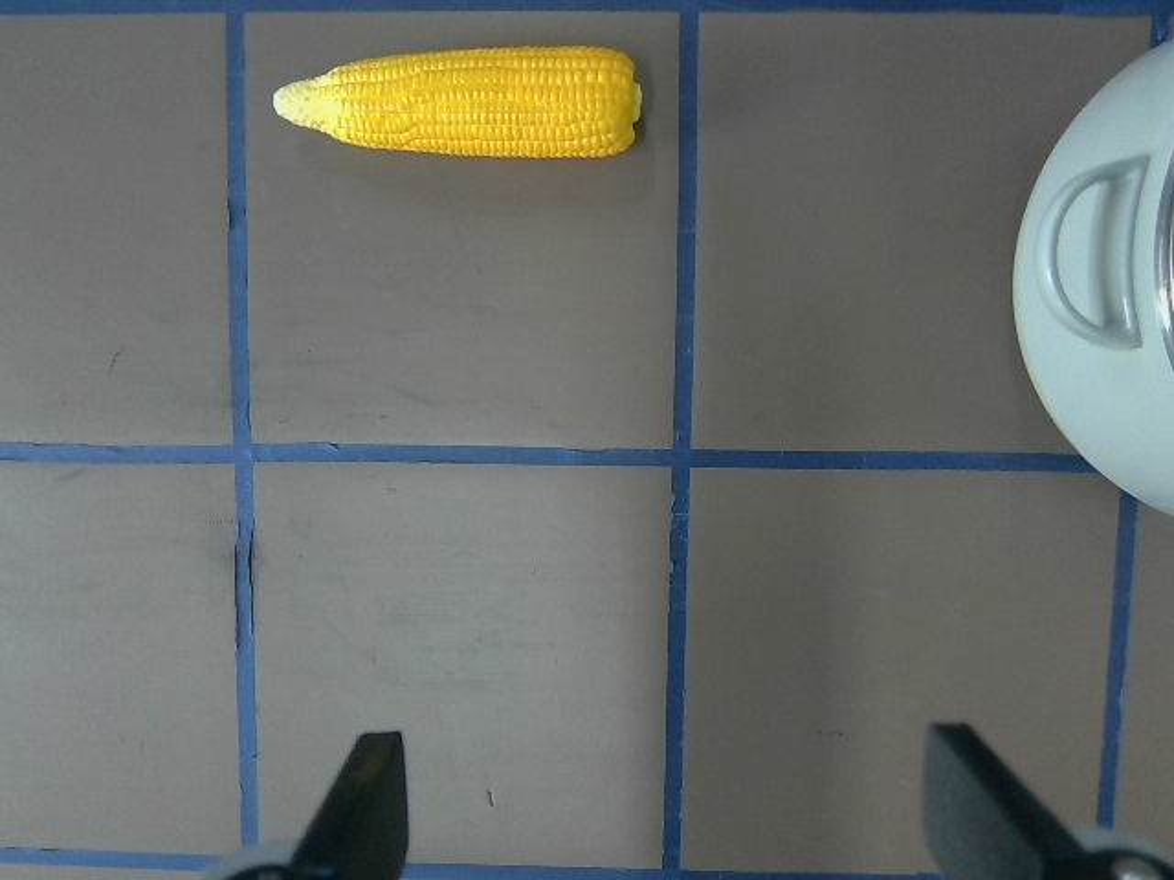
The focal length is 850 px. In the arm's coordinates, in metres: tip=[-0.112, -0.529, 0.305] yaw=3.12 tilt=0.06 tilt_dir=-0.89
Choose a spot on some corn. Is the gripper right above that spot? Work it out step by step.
Corn: pixel (536, 101)
Spot straight below the gripper: (635, 513)
Gap right in the picture ≈ -0.047 m
Gap up in the picture ≈ 0.204 m
Picture right, in the arm's axes = (cos(yaw), sin(yaw)) = (cos(3.12), sin(3.12)) = (-1.000, 0.022)
Picture up, in the arm's axes = (-sin(yaw), cos(yaw)) = (-0.022, -1.000)
Move = gap right * picture right + gap up * picture up = -0.047 * (-1.000, 0.022) + 0.204 * (-0.022, -1.000) = (0.043, -0.205) m
Goal = tip + move = (-0.112, -0.529) + (0.043, -0.205) = (-0.069, -0.734) m
Distance to move = sqrt(0.043^2 + (-0.205)^2) = 0.209 m
Lined up (within 0.02 m)? 0.209 >= 0.02, so no
